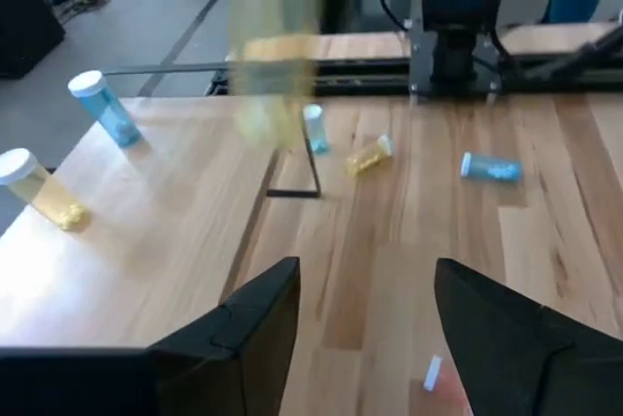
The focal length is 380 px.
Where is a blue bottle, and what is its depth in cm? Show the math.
Position in the image: (102, 105)
Edge pixels: (95, 118), (117, 98)
Size in the image = sqrt((117 - 95)^2 + (118 - 98)^2) = 30 px
Actual size ≈ 2.5 cm
Distance from the camera = focal length * actual size / size in the image = 380 * 2.5 / 30 = 31.7 cm
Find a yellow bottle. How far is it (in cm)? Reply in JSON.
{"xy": [32, 186], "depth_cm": 24.6}
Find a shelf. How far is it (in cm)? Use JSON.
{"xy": [155, 232], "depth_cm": 26.2}
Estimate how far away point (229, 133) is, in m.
0.321
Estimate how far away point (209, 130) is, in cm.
32.8
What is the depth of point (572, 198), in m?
0.406
